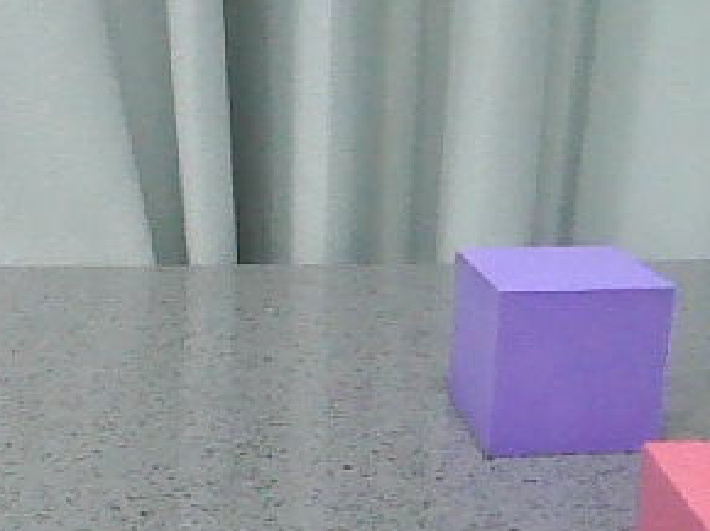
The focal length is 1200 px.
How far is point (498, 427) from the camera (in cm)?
40.9
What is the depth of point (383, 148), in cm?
67.8
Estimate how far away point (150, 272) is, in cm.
63.9
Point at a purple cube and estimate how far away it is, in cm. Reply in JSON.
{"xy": [559, 329], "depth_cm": 39.9}
